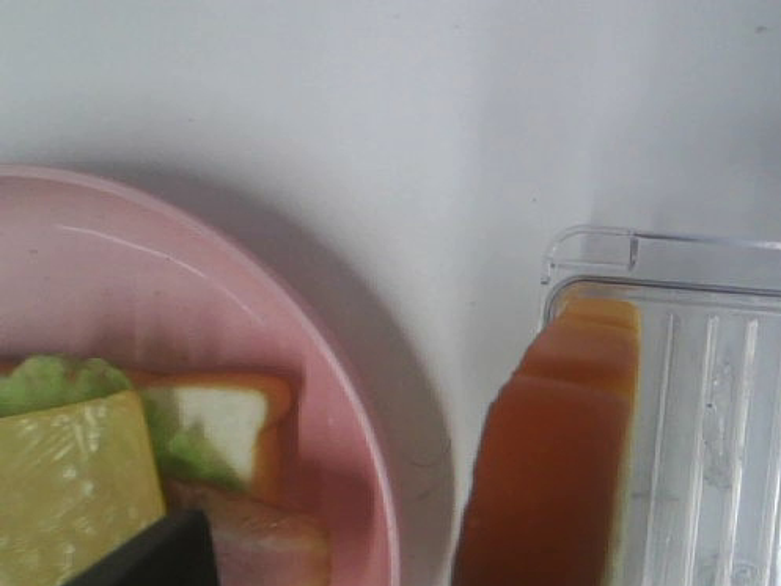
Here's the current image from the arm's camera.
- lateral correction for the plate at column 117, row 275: left
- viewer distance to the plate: 231 mm
